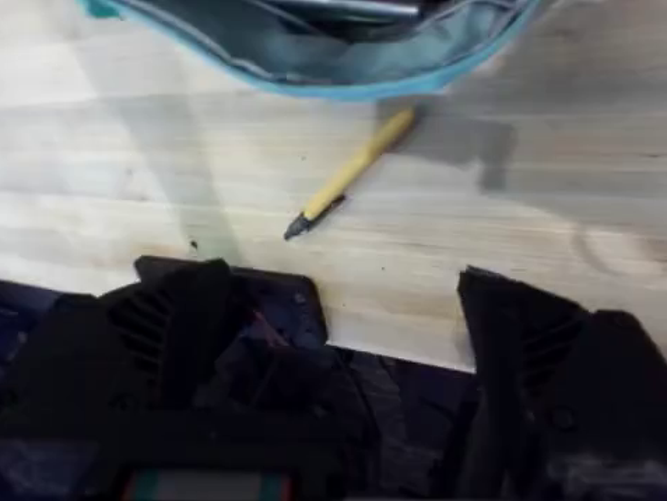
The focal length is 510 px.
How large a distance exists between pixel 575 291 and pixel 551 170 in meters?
0.084

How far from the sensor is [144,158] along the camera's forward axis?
1.384ft

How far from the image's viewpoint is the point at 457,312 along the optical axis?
364mm

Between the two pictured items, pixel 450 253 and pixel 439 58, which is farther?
pixel 450 253

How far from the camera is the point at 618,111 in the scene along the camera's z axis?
24.7cm

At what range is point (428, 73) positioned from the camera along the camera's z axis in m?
0.197

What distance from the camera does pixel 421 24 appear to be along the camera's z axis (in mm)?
221

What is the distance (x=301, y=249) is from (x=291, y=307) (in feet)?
0.182

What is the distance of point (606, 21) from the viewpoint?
0.230 m

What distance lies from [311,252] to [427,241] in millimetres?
97

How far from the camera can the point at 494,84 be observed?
0.267 meters

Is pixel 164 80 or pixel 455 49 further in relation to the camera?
pixel 164 80

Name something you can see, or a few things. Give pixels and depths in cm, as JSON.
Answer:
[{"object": "pen", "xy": [348, 171], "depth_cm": 33.0}]

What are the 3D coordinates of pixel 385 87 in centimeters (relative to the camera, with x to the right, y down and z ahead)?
(2.1, -6.6, 20.5)

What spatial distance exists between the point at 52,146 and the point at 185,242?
0.155 m

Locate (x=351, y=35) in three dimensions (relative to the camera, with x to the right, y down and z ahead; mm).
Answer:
(9, -105, 247)

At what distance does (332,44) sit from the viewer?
24.1cm

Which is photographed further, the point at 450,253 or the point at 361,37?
the point at 450,253
